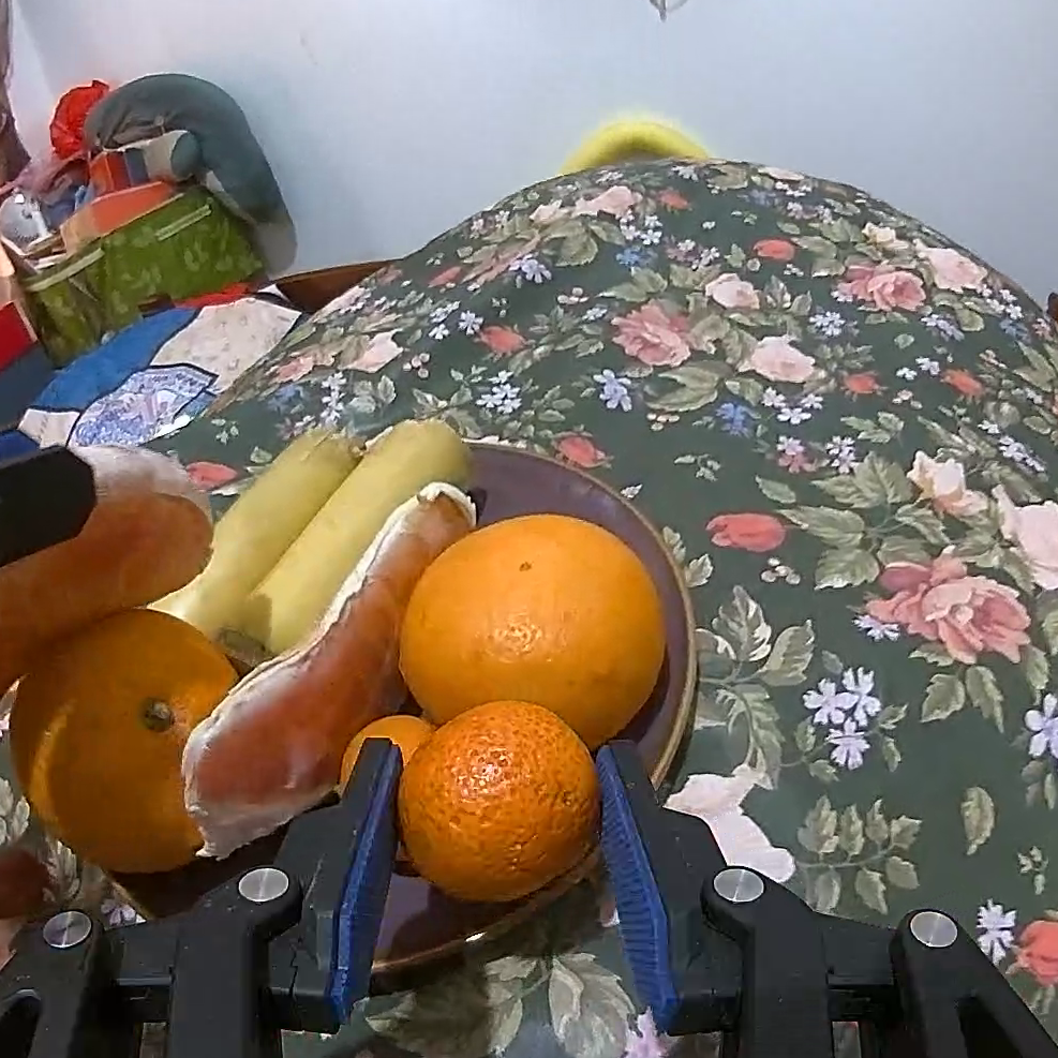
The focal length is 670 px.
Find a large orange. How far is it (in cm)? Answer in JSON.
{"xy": [535, 628], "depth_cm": 14.0}
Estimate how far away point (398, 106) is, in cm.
112.8
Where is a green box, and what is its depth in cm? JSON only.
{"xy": [137, 265], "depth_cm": 118.7}
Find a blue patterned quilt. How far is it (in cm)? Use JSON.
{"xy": [158, 361], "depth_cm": 84.1}
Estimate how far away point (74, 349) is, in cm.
134.4
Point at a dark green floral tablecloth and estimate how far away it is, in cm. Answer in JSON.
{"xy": [887, 448], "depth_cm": 23.8}
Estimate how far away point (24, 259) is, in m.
1.208
